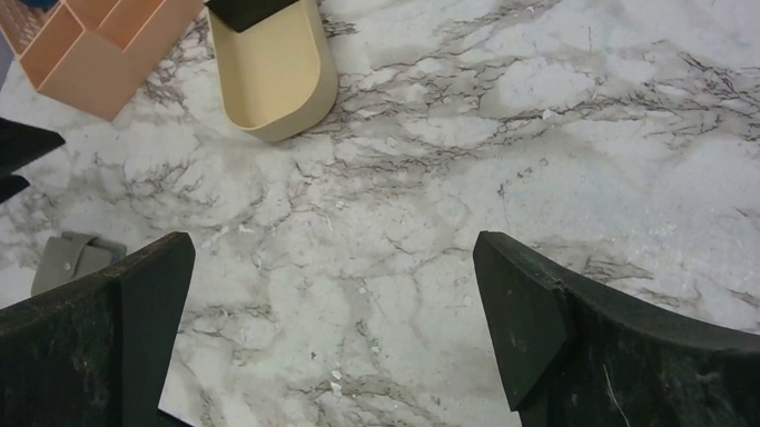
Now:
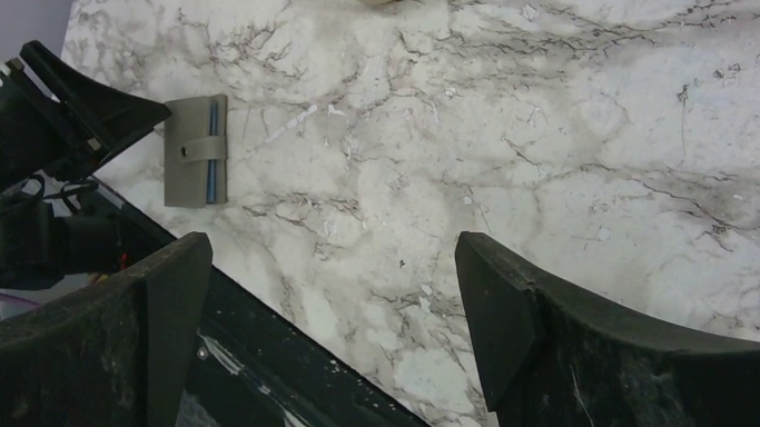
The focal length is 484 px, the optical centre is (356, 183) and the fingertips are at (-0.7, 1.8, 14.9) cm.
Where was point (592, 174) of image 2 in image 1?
[452, 255]
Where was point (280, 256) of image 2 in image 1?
[199, 369]
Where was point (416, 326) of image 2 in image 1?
[331, 411]
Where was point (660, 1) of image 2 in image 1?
[476, 130]
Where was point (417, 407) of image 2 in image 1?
out of view
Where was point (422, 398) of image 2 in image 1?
out of view
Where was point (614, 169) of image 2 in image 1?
[467, 250]
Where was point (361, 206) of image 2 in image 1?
[273, 309]
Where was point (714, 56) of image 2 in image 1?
[515, 163]
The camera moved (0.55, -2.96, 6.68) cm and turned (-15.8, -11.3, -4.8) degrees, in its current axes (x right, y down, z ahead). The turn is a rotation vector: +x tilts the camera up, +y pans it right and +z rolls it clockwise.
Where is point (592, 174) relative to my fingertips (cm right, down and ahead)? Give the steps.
Match in image 1: (452, 255)
Lens distortion: small
Corrected for the turn = (452, 255) rotated by (15.8, 11.3, 4.8) degrees = (555, 133)
Parallax in y = 133 - 174 = -41 px
Pixels from centre = 133 - 183 = -50 px
Depth = (focal length × move down - pixels from centre × move ahead) / parallax = (484 × (-2.96) - (-50) × 6.68) / (-41) = (-1432.64 - (-334)) / (-41) = -1098.64 / (-41) = 26.8 cm
Right of the camera = (x - centre x) × depth / focal length = (592 - 356) × 26.8 / 484 = 13.1 cm
Down from the camera = (y - centre y) × depth / focal length = (174 - 183) × 26.8 / 484 = -0.5 cm
From the fingertips = (right, down, depth) - fingertips = (13.1, -0.5, 26.8) - (-0.7, 1.8, 14.9) = (13.8, -2.3, 11.9) cm
Would the fingertips close on that exact spot? no
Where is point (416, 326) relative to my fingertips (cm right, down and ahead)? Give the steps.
Match in image 1: (331, 411)
Lens distortion: small
Corrected for the turn = (331, 411) rotated by (15.8, 11.3, 4.8) degrees = (413, 265)
Parallax in y = 265 - 326 = -61 px
Pixels from centre = 265 - 183 = 82 px
Depth = (focal length × move down - pixels from centre × move ahead) / parallax = (484 × (-2.96) - 82 × 6.68) / (-61) = (-1432.64 - 547.76) / (-61) = -1980.4 / (-61) = 32.5 cm
Right of the camera = (x - centre x) × depth / focal length = (416 - 356) × 32.5 / 484 = 4.0 cm
Down from the camera = (y - centre y) × depth / focal length = (326 - 183) × 32.5 / 484 = 9.6 cm
From the fingertips = (right, down, depth) - fingertips = (4.0, 9.6, 32.5) - (-0.7, 1.8, 14.9) = (4.7, 7.8, 17.6) cm
Would the fingertips close on that exact spot? no
